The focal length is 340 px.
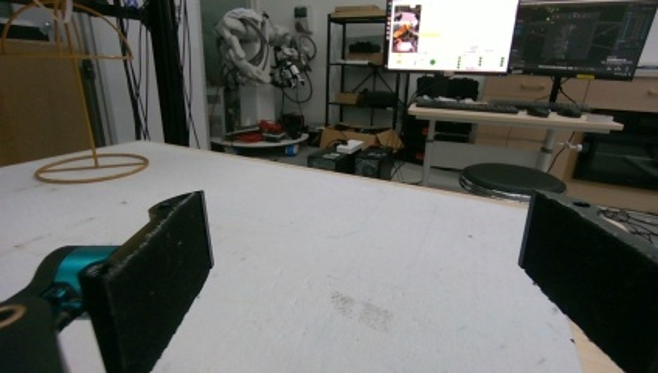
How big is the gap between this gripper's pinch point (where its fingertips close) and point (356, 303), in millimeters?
169

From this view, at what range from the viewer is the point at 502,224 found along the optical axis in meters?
0.40

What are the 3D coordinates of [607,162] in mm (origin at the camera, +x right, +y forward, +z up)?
(1737, 2073, 155)

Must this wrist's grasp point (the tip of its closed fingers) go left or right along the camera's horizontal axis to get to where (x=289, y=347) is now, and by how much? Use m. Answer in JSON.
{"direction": "left", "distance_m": 0.034}

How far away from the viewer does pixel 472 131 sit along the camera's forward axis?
2414mm

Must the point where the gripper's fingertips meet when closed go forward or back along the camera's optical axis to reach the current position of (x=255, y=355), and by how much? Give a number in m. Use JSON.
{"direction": "forward", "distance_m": 0.098}

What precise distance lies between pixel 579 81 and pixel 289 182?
2.26m

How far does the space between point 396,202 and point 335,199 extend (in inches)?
3.23

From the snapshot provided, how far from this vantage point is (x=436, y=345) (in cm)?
22.2

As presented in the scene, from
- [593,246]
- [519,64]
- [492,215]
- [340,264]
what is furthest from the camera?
[519,64]

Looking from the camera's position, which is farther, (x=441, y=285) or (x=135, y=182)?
(x=135, y=182)

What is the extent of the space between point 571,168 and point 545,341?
7.903ft

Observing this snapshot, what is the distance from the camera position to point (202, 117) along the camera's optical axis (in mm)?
2322

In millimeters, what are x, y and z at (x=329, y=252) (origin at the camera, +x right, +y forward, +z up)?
(2, 331, -64)

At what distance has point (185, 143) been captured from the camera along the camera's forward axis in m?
1.51

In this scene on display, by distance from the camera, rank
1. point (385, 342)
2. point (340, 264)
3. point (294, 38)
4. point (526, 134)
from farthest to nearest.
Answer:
point (294, 38)
point (526, 134)
point (340, 264)
point (385, 342)

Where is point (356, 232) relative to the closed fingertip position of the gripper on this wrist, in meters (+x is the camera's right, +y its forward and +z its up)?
(0.022, 0.261, -0.042)

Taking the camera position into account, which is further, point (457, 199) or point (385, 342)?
point (457, 199)

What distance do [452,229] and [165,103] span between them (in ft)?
4.53

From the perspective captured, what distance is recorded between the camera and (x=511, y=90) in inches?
86.06

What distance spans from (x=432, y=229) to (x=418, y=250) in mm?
56

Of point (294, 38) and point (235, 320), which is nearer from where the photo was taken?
point (235, 320)

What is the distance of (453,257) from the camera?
12.88 inches

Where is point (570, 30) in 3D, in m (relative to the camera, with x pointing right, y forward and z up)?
(1.084, 1.492, 0.701)

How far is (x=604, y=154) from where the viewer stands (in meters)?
2.07

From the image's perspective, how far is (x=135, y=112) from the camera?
51.90 inches

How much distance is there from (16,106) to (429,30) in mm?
1919
